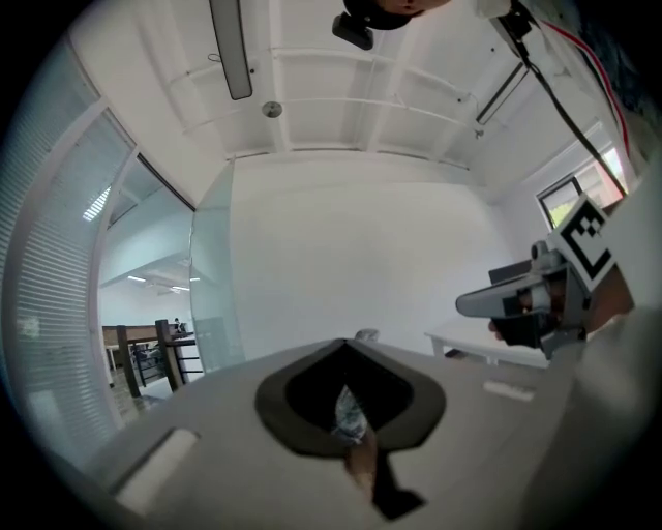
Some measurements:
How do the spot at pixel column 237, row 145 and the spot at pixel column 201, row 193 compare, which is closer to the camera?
The spot at pixel column 201, row 193
